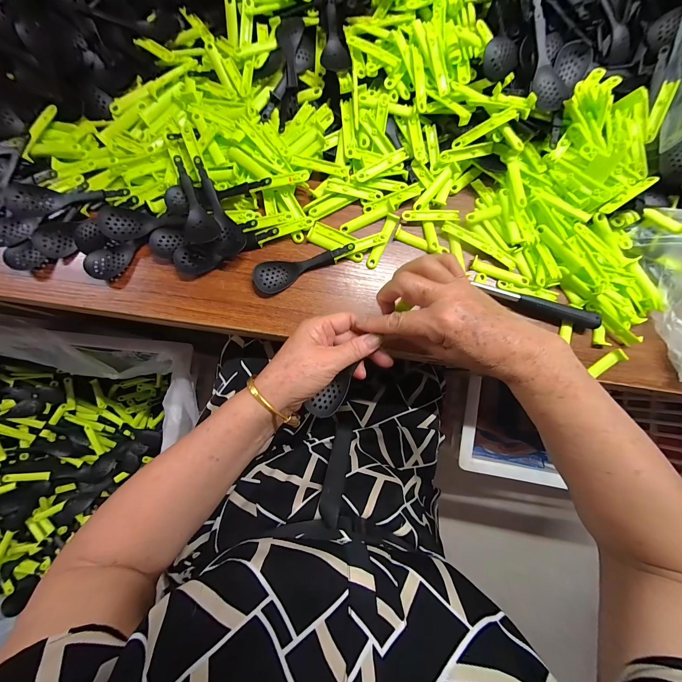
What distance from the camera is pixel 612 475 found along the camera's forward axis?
0.232 m

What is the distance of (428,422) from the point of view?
0.499 metres

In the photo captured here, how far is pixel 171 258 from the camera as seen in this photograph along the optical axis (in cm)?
35.8

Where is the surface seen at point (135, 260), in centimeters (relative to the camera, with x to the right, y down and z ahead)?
(-26.1, -10.2, 36.4)

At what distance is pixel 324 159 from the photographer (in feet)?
1.273

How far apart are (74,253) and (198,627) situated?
1.388 feet

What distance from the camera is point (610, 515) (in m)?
0.242

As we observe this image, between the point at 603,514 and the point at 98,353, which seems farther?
the point at 98,353

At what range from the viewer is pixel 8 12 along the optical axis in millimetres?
366

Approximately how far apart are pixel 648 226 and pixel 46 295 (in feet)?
2.520

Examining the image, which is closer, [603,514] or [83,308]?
[603,514]

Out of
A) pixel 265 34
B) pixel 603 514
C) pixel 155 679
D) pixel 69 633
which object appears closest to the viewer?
pixel 155 679

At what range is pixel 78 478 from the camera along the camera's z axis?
67.8 cm

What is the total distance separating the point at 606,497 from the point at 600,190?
1.119ft

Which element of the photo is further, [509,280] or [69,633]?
[509,280]

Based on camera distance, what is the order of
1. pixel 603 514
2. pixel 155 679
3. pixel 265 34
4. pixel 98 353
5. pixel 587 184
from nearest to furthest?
pixel 155 679 < pixel 603 514 < pixel 587 184 < pixel 265 34 < pixel 98 353

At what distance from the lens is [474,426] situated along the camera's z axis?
0.546 metres

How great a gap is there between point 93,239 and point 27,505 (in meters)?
0.701

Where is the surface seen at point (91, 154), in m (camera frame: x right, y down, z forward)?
(-0.328, -0.246, 0.377)

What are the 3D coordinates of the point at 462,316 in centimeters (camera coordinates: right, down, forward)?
(10.3, -2.1, 24.4)

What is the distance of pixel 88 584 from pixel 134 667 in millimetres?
114

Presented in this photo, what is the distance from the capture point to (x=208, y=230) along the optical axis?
1.158 ft

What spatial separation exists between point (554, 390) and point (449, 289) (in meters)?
0.120
